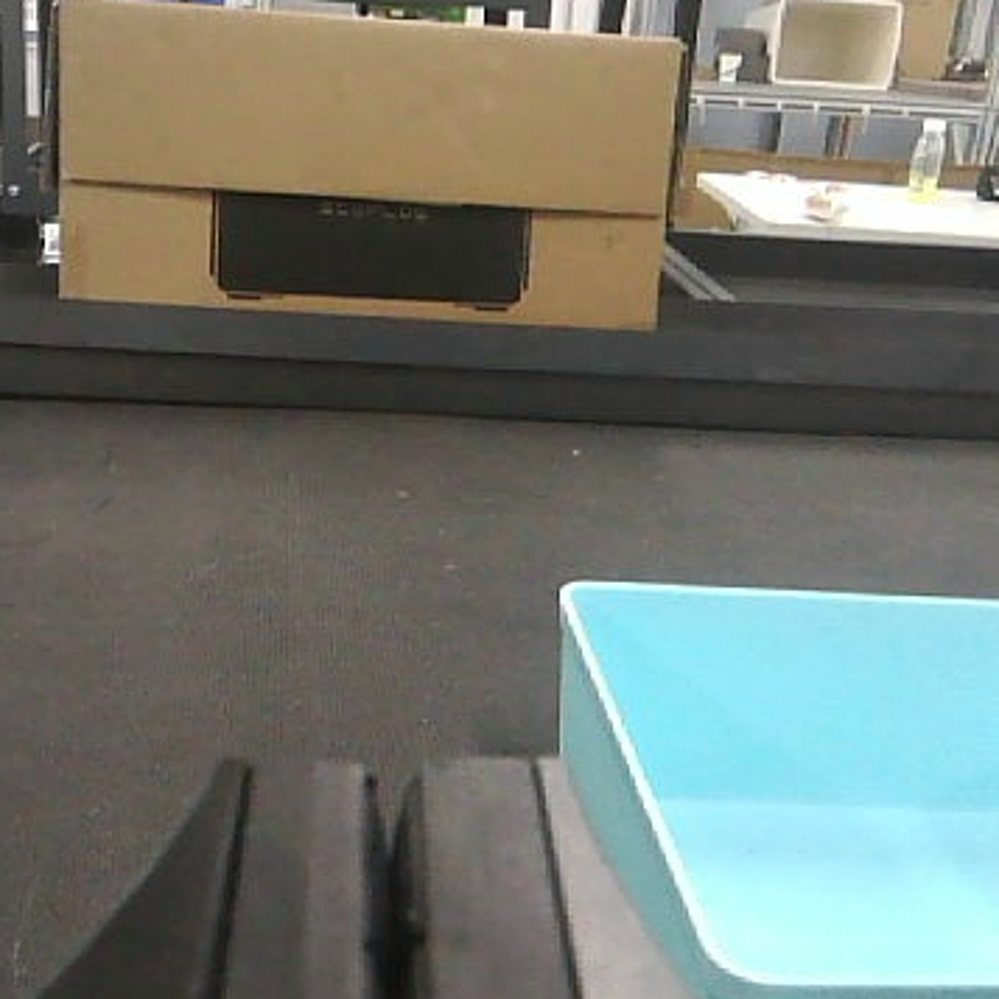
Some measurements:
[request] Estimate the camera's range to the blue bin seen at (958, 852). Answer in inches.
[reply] Close to 22.7 inches.
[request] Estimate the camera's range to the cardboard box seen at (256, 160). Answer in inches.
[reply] Close to 40.4 inches.
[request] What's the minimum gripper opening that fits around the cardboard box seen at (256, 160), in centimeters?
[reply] Maybe 21.3 centimeters.
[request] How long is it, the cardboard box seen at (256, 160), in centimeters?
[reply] Approximately 45.5 centimeters.
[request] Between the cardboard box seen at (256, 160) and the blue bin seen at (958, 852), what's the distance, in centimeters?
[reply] It comes to 67.4 centimeters.
